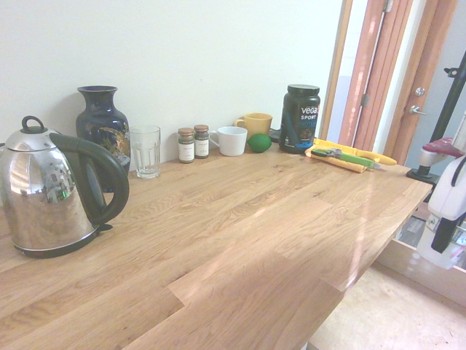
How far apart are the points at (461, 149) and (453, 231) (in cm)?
13.5
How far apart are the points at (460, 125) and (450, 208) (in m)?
0.129
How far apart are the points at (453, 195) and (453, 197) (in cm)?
0.4
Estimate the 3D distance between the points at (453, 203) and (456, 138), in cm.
10.7
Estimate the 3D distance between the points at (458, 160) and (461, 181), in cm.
2.9
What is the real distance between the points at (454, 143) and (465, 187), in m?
0.090
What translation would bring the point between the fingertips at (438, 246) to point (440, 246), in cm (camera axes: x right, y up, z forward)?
-0.4, 0.2, -0.9
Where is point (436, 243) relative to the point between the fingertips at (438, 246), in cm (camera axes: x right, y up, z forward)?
-0.8, 0.6, -0.6
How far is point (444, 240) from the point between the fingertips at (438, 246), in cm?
2.5
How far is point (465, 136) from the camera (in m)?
0.388
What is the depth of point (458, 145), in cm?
40.0
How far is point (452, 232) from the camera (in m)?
0.444
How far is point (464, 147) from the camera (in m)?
0.391
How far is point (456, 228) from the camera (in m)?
0.442
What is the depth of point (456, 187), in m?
0.357
